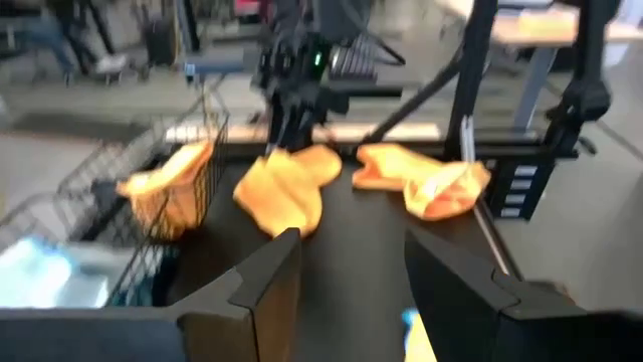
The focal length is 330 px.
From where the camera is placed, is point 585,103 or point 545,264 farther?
point 545,264

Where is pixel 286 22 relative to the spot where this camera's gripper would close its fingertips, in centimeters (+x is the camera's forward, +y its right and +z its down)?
(31.9, -6.0, -23.2)

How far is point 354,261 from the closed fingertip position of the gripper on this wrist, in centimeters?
43.6

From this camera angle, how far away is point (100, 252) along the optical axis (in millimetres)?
453

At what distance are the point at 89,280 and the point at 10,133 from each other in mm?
3551

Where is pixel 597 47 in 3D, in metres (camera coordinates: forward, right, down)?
(0.644, 0.545, -0.272)

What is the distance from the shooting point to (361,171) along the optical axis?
700 mm

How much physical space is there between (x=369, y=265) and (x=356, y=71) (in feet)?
2.371

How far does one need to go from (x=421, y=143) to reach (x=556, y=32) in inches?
62.85

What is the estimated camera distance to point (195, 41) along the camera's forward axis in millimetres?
1066

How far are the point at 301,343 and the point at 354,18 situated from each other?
0.406m

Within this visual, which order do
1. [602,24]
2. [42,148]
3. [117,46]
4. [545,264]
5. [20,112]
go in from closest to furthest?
[602,24]
[545,264]
[42,148]
[20,112]
[117,46]

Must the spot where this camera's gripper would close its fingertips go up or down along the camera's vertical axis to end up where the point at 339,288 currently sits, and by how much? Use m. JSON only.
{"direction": "down", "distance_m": 0.138}

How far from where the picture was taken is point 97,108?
3.246 metres

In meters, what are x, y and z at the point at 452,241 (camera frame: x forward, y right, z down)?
(0.559, 0.221, 0.099)

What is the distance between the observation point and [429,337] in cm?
8.8

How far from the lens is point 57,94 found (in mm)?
3560

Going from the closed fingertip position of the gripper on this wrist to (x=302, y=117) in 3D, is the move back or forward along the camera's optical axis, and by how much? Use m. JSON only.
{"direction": "forward", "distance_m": 0.342}

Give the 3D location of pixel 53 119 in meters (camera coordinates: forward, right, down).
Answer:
(3.076, -2.586, -0.621)

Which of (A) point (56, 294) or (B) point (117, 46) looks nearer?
(A) point (56, 294)

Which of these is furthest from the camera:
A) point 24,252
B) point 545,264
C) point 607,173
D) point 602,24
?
point 607,173

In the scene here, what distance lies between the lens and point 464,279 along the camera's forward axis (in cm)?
6.9

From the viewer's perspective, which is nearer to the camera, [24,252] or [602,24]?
[24,252]

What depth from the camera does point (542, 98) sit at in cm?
321.5

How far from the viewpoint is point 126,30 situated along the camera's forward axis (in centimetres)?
448.5

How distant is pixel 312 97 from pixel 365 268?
0.926ft

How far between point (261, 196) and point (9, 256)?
0.365m
